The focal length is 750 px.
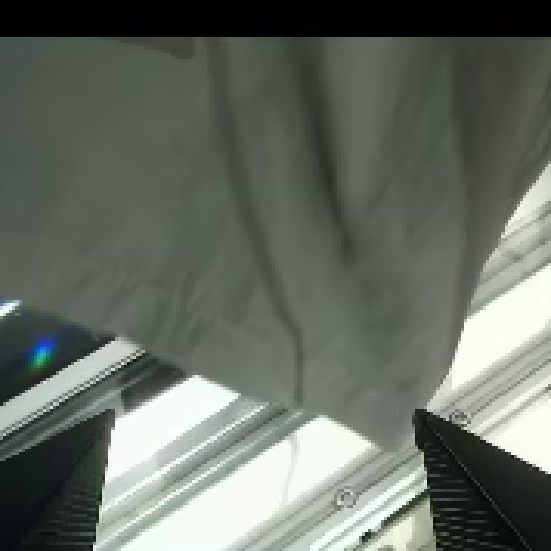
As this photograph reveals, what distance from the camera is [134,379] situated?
274 millimetres

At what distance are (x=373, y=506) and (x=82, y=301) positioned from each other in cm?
21.1

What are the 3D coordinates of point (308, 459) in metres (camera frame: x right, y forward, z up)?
(0.015, 0.344, -0.086)

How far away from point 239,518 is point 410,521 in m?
0.111

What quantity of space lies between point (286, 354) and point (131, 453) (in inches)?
2.91

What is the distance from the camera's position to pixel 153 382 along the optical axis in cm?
27.9

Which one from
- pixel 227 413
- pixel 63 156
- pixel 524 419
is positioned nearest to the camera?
pixel 63 156

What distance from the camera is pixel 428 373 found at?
35.8 centimetres

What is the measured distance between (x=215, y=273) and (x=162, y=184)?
43mm

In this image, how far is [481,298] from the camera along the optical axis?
35.5 cm

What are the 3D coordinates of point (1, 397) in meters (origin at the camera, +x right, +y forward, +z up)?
(-0.093, 0.249, -0.042)

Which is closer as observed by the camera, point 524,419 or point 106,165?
point 106,165

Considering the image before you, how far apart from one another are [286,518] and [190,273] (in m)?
0.154

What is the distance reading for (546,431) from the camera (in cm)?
44.1

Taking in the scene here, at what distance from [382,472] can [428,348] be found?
0.241ft

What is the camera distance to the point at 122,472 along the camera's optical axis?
0.290 meters

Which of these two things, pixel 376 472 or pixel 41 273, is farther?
pixel 376 472

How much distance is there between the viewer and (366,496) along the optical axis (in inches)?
14.90

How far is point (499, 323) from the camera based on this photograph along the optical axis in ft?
1.215

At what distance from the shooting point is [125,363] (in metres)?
0.269

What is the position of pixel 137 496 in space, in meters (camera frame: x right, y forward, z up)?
(-0.057, 0.300, -0.091)

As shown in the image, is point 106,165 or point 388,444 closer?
point 106,165

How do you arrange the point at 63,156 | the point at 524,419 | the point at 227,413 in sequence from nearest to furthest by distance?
the point at 63,156, the point at 227,413, the point at 524,419
